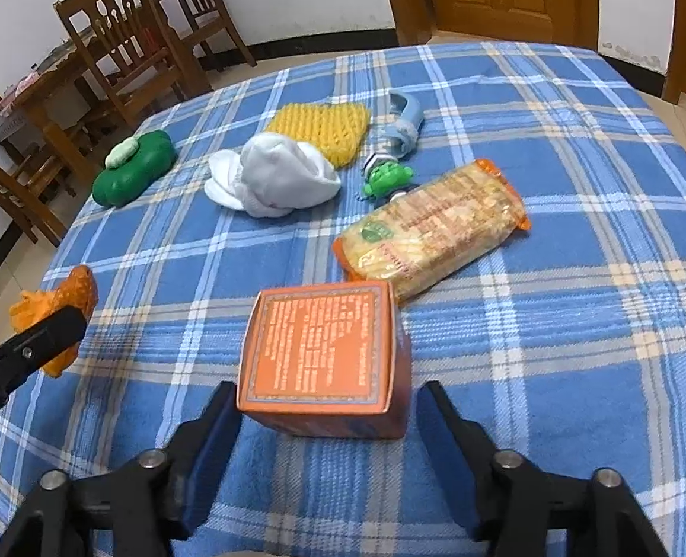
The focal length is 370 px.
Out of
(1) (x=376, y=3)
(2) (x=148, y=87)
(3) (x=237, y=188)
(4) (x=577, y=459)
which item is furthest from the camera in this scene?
(1) (x=376, y=3)

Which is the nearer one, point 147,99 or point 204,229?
point 204,229

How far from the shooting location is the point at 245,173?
0.179 metres

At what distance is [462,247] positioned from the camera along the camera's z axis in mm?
152

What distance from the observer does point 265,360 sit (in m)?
0.112

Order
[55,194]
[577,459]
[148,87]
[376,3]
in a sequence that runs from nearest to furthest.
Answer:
[577,459], [148,87], [376,3], [55,194]

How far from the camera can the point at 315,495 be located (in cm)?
12.2

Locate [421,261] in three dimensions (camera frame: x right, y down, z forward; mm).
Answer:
(33, -7, 148)

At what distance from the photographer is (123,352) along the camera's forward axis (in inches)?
7.46

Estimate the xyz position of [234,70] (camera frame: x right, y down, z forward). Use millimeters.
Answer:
(-700, -1391, 2062)

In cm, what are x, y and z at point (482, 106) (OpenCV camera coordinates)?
(10.5, -12.8, 23.5)

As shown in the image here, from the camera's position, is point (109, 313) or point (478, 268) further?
point (109, 313)

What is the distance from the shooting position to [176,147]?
32.6cm

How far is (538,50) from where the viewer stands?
0.924 ft

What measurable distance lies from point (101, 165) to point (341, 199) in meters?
1.643

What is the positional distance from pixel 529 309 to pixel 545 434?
5.4cm

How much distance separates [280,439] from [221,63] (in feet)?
8.733

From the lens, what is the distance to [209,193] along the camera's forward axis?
21.8 centimetres

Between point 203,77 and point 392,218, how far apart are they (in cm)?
194.3

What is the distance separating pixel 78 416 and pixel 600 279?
29.9 cm

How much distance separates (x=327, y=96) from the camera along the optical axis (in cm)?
29.6

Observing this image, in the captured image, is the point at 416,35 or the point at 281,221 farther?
the point at 416,35

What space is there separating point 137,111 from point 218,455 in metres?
1.486
